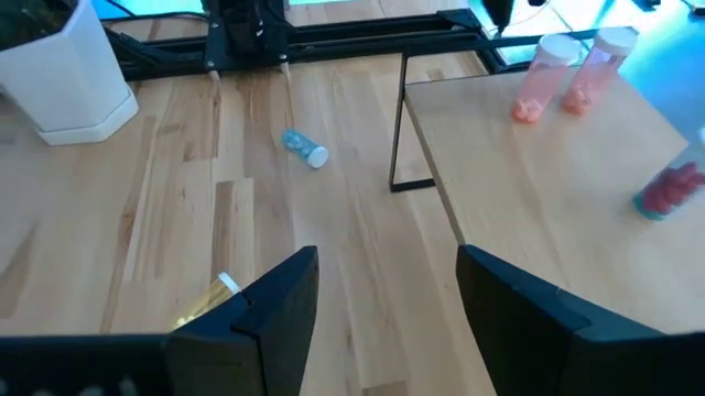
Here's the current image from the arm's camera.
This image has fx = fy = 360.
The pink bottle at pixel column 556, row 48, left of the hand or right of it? right
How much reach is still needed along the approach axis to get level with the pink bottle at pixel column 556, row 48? about 17.2 centimetres
